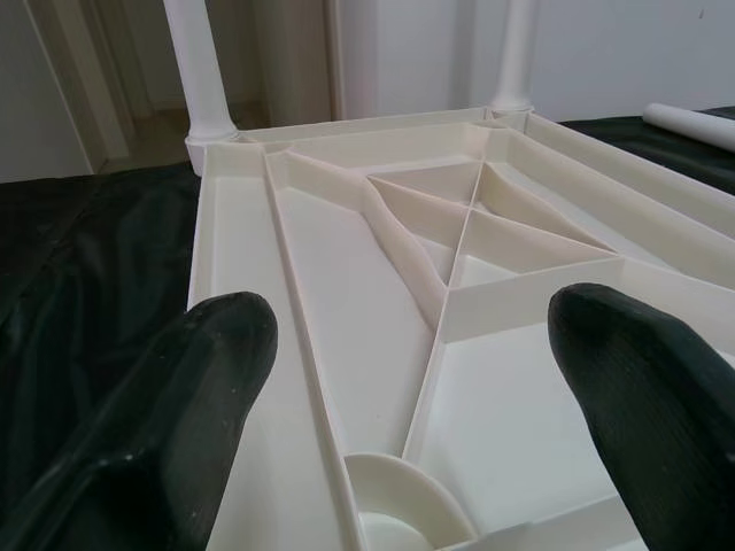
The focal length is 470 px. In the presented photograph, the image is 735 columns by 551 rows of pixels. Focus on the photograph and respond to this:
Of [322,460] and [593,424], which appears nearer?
[593,424]

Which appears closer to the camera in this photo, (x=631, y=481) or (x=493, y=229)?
(x=631, y=481)

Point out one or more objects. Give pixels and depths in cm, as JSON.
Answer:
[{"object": "corner socket", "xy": [396, 505], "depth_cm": 14.0}]

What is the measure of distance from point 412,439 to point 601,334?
0.095 m

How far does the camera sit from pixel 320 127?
447mm

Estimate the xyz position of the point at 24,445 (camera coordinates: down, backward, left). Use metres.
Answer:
(0.069, -0.187, 0.138)

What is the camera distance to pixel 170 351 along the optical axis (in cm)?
6.8

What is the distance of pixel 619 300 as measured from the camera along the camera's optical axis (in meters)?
0.084

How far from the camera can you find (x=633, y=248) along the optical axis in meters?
0.297

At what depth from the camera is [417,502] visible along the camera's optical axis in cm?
13.9

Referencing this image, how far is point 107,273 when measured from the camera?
0.310 metres

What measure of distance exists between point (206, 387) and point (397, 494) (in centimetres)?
9.5

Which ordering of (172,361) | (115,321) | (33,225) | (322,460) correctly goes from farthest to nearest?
1. (33,225)
2. (115,321)
3. (322,460)
4. (172,361)

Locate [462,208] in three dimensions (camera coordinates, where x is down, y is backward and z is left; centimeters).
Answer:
(-4.2, -29.4, -5.9)

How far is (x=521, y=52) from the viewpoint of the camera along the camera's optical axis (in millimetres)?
466

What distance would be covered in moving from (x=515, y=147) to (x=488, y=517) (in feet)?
1.207

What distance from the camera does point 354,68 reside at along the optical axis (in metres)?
0.699

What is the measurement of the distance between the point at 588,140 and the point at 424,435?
1.099ft
